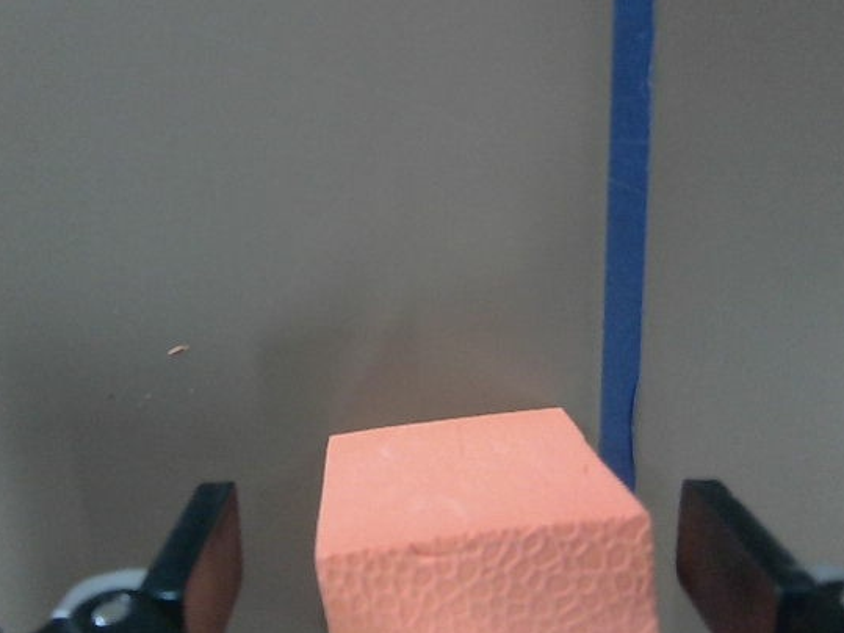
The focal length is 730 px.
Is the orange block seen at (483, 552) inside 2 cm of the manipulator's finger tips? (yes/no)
no
